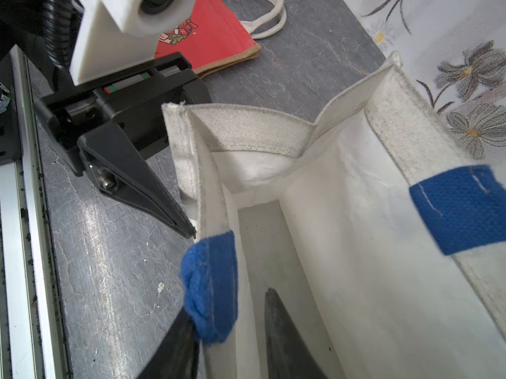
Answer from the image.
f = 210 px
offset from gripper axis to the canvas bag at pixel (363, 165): right by 4 in; up by 1 in
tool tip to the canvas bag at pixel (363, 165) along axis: 4 in
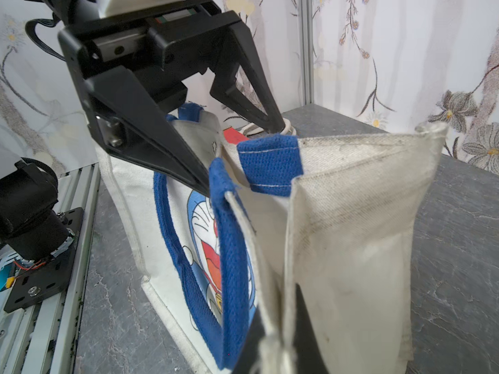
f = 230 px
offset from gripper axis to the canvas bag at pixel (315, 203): right by 1 in; up by 1 in
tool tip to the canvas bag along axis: 1 in
